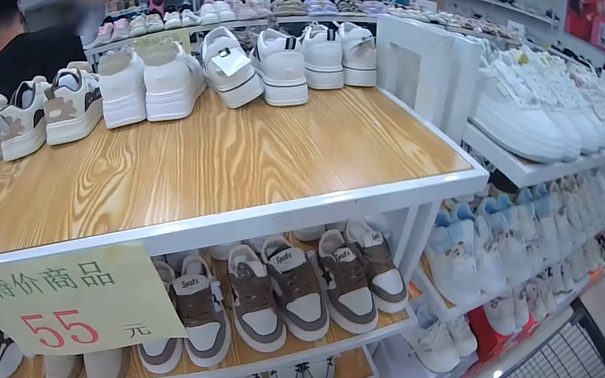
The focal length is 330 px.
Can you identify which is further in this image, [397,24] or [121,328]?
[397,24]

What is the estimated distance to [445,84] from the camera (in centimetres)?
47.2

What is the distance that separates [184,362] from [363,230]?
1.552 feet

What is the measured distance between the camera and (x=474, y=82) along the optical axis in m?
0.47

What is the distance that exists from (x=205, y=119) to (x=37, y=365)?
2.158ft

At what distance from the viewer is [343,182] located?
0.36m

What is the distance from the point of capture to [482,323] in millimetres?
970

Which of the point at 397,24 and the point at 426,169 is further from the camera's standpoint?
the point at 397,24

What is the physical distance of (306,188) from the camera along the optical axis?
0.36 m

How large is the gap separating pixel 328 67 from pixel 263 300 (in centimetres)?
45.5

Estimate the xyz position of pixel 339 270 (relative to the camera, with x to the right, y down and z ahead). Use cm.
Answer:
(7.5, 16.2, 63.5)

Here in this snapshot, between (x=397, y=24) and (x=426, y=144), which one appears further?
(x=397, y=24)

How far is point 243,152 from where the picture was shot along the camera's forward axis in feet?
1.35

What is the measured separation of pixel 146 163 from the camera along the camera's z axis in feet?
1.26

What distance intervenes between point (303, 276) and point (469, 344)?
63.6 centimetres

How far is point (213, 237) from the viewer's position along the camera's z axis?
30.7 cm

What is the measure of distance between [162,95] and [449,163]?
42.7 centimetres

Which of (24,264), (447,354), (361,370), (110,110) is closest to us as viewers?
(24,264)

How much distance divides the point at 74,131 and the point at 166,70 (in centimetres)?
18.7

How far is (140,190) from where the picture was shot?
34.0 centimetres

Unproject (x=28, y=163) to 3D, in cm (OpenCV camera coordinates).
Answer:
(-44.6, -5.2, 39.1)

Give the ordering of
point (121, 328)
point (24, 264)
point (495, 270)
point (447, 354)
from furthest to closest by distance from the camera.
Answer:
point (447, 354) → point (495, 270) → point (121, 328) → point (24, 264)

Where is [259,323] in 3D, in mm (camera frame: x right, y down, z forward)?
(-76, 249, 561)
